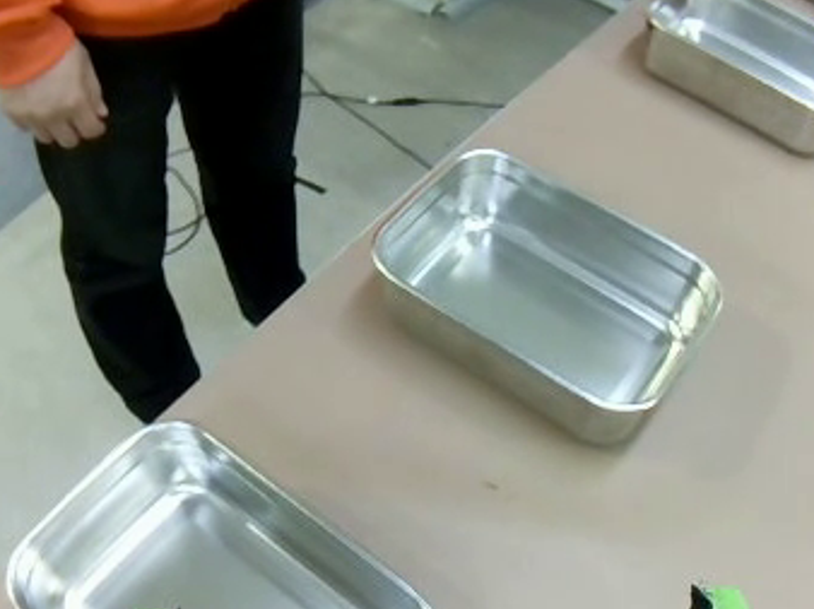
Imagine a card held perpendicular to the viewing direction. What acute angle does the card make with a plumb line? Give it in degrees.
52 deg.
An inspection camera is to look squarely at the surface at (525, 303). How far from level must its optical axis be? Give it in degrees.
89 deg.
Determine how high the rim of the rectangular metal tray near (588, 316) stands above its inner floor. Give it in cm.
4.9 centimeters.
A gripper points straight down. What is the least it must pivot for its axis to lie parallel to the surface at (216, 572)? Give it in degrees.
89 deg.
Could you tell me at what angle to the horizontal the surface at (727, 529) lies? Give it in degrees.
0 deg.
